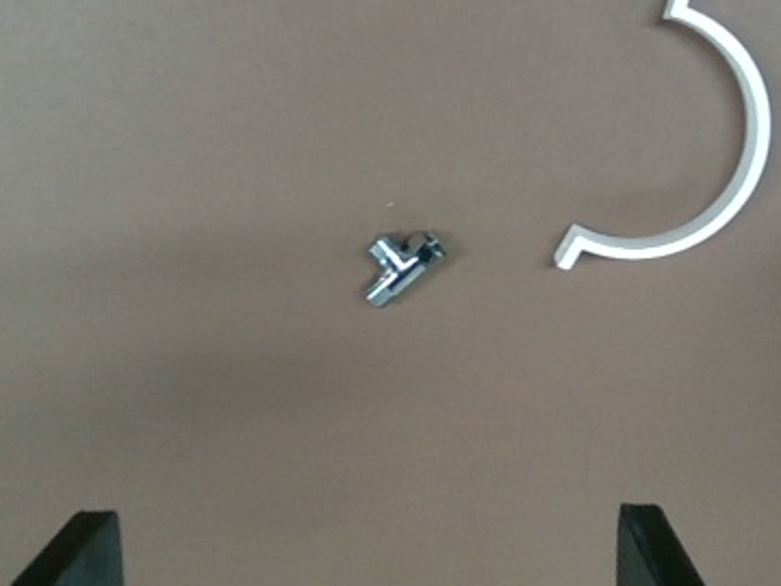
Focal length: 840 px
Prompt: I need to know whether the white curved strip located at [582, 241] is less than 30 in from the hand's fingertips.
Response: Yes.

